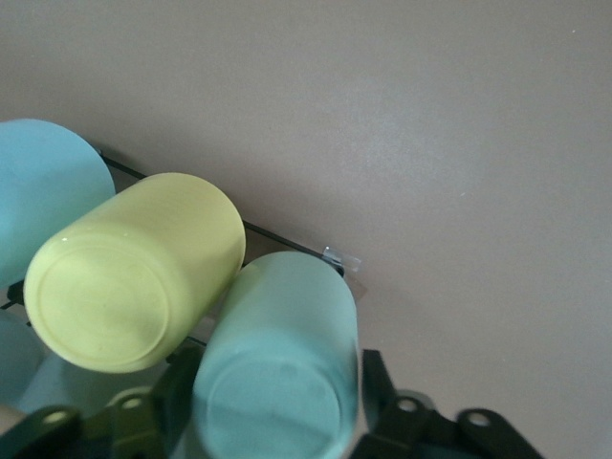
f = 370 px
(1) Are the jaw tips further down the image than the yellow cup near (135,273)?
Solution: Yes.
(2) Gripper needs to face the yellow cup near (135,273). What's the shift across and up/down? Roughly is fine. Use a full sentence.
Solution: To aim the arm at the yellow cup near (135,273), jog it 5 cm to the left and 5 cm up.
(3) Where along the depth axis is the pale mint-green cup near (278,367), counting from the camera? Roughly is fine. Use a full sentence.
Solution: The distance between the lens and the pale mint-green cup near (278,367) is 12 cm.
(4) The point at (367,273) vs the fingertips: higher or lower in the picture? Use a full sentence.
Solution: In the picture, the point at (367,273) appears higher than the fingertips.
